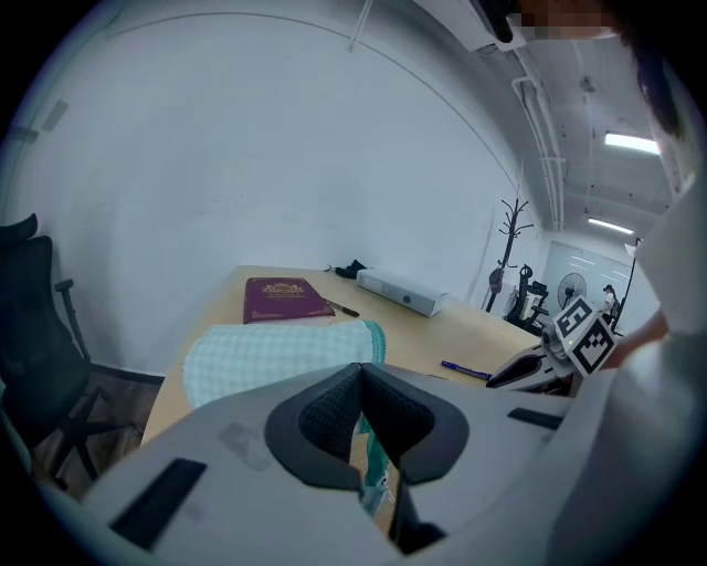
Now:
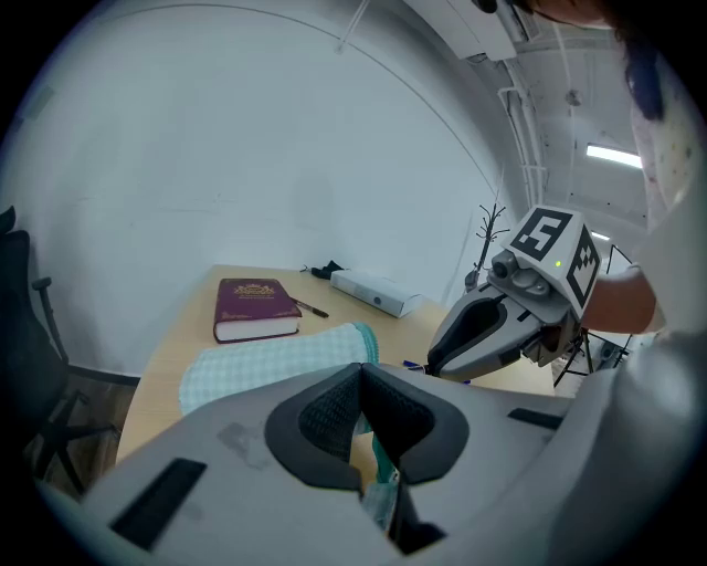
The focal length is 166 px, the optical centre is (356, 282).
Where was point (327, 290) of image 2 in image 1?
[353, 289]
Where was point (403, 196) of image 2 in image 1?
[425, 192]
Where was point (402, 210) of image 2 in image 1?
[424, 207]
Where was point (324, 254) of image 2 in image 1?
[347, 254]
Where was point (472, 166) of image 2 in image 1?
[491, 160]
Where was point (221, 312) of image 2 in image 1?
[251, 311]
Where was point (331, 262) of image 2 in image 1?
[355, 261]
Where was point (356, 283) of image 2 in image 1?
[383, 282]
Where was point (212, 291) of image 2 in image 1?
[239, 290]
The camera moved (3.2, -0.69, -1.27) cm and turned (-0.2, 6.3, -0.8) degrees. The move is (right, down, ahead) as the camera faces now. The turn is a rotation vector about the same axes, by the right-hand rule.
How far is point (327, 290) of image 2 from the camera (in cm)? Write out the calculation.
Same point in image 1: (353, 289)
Lens distortion: small
Corrected for the turn = (353, 289) rotated by (0.2, -6.3, 0.8) degrees = (335, 288)
Disparity in x = 335 - 327 = 8 px, too small to triangulate
Depth by eye ≈ 63.0 cm
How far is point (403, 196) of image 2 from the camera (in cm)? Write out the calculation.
Same point in image 1: (425, 192)
Lens distortion: too large to triangulate
Depth by eye ≈ 98.9 cm
